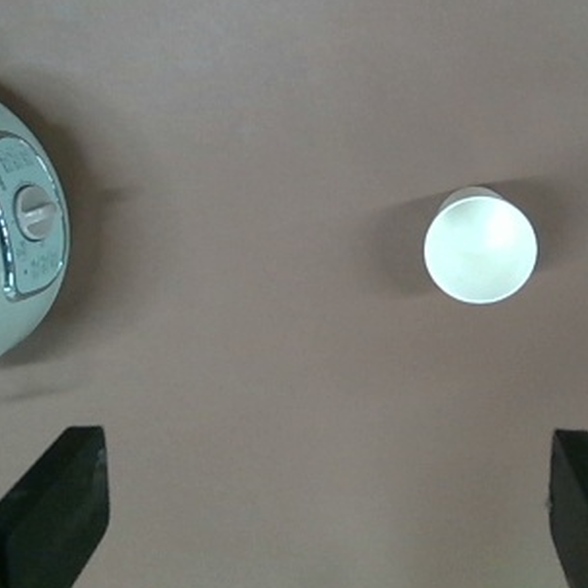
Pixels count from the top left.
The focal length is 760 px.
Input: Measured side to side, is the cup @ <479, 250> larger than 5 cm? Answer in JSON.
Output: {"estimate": true}
